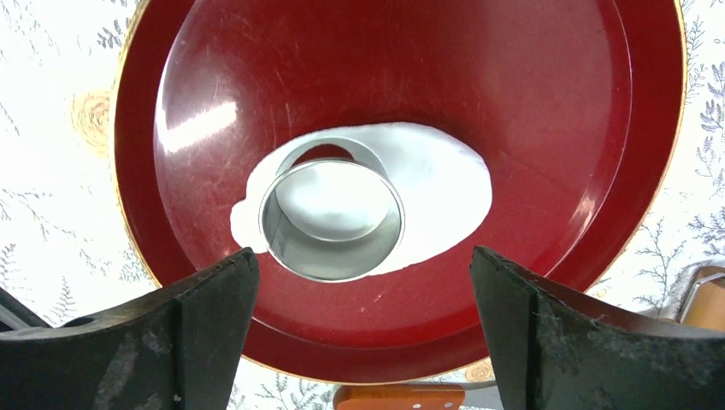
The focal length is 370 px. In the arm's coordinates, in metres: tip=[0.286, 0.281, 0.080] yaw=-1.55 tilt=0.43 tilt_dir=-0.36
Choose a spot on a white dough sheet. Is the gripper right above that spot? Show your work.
White dough sheet: at (445, 192)
Where the gripper would land: (345, 187)
Error right in the image ~ 0.054 m
Error up in the image ~ -0.001 m
Image right, in the arm's axes = (cos(yaw), sin(yaw)) = (cos(-1.55), sin(-1.55)) = (0.021, -1.000)
Image up, in the arm's axes = (-sin(yaw), cos(yaw)) = (1.000, 0.021)
Move = error right * image right + error up * image up = 0.054 * (0.021, -1.000) + (-0.001) * (1.000, 0.021) = (0.000, -0.054) m
New position = tip + move = (0.286, 0.281) + (0.000, -0.054) = (0.286, 0.227) m
Length of the move = sqrt(0.000**2 + (-0.054)**2) = 0.054 m
Lined up (within 0.02 m)? 0.054 >= 0.02, so no
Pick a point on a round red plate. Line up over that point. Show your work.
Round red plate: at (530, 102)
Where the gripper would land: (345, 187)
Error right in the image ~ 0.109 m
Error up in the image ~ 0.041 m
Image right, in the arm's axes = (cos(yaw), sin(yaw)) = (cos(-1.55), sin(-1.55)) = (0.021, -1.000)
Image up, in the arm's axes = (-sin(yaw), cos(yaw)) = (1.000, 0.021)
Move = error right * image right + error up * image up = 0.109 * (0.021, -1.000) + 0.041 * (1.000, 0.021) = (0.043, -0.108) m
New position = tip + move = (0.286, 0.281) + (0.043, -0.108) = (0.329, 0.173) m
Length of the move = sqrt(0.043**2 + (-0.108)**2) = 0.116 m
Lined up before moving (within 0.02 m)? 0.116 >= 0.02, so no
